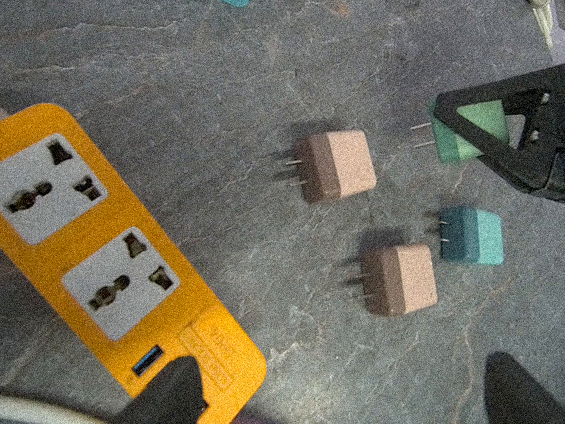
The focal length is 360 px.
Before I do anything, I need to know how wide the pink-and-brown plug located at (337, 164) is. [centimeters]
4.9
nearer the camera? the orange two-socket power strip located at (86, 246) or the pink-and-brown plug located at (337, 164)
orange two-socket power strip
